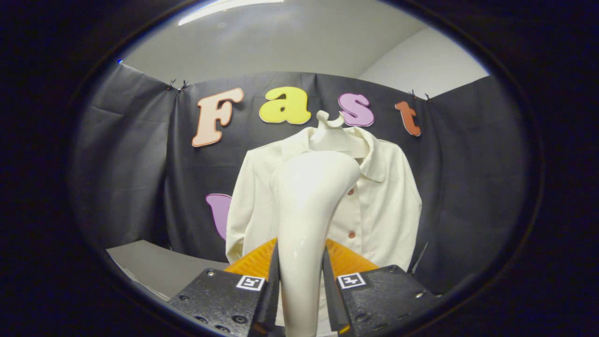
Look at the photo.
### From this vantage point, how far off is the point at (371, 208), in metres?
~0.265 m.

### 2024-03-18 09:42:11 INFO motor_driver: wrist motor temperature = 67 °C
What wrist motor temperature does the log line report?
The log line reports a wrist motor temperature of 67 °C.

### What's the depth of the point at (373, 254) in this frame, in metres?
~0.240 m.

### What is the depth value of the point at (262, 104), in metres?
~0.640 m.

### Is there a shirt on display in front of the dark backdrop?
Yes, there is.

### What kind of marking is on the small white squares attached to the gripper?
Black-and-white square marker codes

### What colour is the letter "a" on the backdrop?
The letter "a" is yellow.

